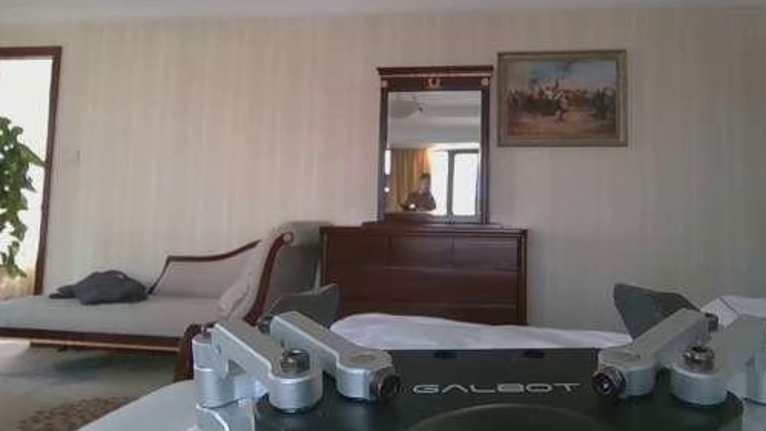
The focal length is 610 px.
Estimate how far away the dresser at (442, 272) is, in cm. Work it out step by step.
Real size ≈ 111.9 cm
Opposite edges: (322, 270), (526, 274)
Size in the image = √((526 − 322)² + (274 − 270)²) = 204 px
Depth = focal length × real size / size in the image = 610 × 111.9 / 204 = 334.6 cm
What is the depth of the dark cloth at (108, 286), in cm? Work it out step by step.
Real size ≈ 50.8 cm
Opposite edges: (57, 290), (141, 284)
Size in the image = √((141 − 57)² + (290 − 284)²) = 84 px
Depth = focal length × real size / size in the image = 610 × 50.8 / 84 = 368.9 cm
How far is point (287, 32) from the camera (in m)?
3.988
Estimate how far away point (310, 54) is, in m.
3.958
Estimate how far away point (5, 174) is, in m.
4.472
